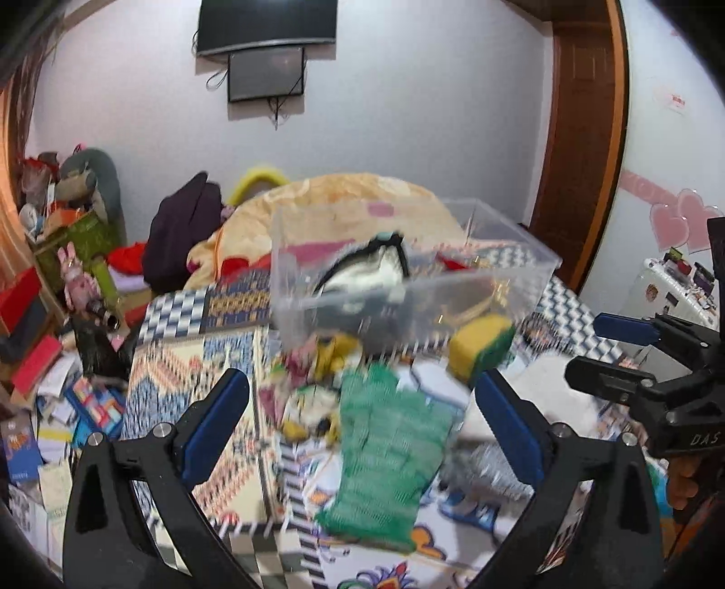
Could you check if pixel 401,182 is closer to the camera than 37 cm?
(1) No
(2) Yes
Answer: (1) No
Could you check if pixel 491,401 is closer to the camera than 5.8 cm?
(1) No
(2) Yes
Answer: (1) No
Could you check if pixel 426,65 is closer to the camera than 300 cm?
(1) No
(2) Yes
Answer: (2) Yes
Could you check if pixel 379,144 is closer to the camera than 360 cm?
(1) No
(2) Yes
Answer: (2) Yes
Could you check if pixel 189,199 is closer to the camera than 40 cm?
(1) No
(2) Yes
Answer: (1) No
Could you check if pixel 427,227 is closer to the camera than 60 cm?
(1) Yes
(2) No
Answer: (1) Yes
